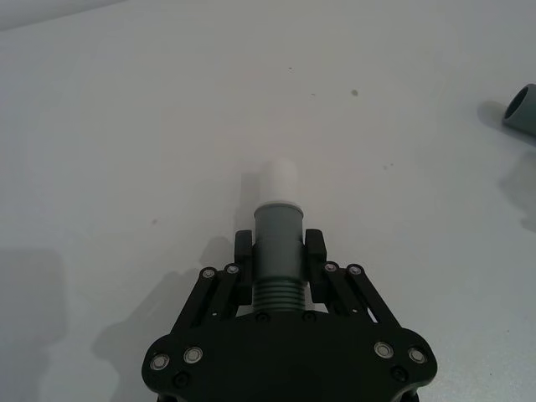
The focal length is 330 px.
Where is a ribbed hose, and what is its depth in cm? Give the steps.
Position in the image: (281, 295)
Edge pixels: (254, 294), (303, 294)
Span in pixels = 303 - 254 = 49 px
True span ≈ 2.1 cm
Depth = focal length * true span / span in pixels = 330 * 2.1 / 49 = 14.1 cm
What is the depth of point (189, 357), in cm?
8.8
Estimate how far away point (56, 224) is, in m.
0.142
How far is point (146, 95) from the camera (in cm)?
18.2
